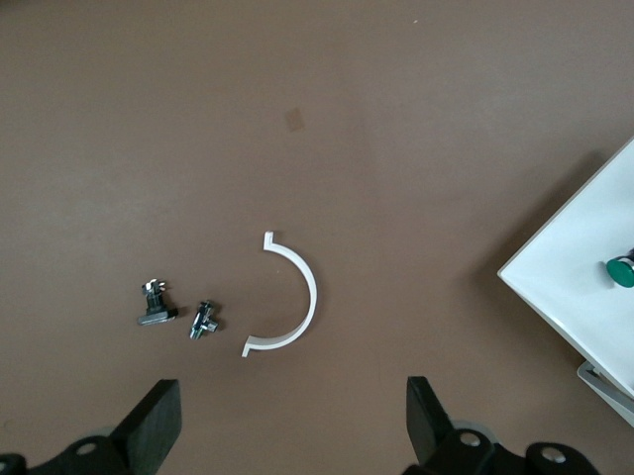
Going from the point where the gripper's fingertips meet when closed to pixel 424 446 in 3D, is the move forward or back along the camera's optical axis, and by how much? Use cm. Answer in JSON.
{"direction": "back", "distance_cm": 3.9}

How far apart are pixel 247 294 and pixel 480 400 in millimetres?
400

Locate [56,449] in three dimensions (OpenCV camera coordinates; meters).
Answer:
(-0.446, 0.353, 0.647)

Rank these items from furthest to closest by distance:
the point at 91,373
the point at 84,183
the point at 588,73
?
1. the point at 91,373
2. the point at 84,183
3. the point at 588,73

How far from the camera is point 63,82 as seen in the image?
56.9cm

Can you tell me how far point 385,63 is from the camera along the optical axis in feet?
1.774

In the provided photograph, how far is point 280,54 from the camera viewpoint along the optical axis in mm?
547

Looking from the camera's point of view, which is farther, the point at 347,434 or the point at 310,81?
the point at 347,434

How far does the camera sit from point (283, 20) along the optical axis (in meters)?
0.541

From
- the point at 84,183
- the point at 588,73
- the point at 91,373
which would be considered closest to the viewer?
the point at 588,73

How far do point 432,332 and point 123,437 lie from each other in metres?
0.531

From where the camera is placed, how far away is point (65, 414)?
0.638 metres

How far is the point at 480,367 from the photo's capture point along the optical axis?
0.588 meters

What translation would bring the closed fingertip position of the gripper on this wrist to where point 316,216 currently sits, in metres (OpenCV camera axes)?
(0.005, -0.100, 0.409)

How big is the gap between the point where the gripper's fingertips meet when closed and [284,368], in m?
0.465

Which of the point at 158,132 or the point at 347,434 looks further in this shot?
the point at 347,434

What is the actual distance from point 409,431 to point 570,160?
1.782 ft

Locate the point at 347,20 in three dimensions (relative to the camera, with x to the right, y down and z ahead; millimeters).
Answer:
(38, -312, 536)

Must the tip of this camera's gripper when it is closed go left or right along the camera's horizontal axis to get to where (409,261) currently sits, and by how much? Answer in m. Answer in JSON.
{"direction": "right", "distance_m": 0.144}

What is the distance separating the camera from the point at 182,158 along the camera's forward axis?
574 millimetres

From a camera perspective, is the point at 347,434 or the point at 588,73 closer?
the point at 588,73

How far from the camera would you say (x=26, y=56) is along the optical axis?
567 millimetres

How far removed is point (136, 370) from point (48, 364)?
0.493 ft

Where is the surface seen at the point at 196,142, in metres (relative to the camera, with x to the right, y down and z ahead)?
(-0.183, -0.148, 0.569)

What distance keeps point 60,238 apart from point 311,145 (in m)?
0.420

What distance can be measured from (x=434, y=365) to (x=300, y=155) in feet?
1.245

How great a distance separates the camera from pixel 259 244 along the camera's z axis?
0.584 meters
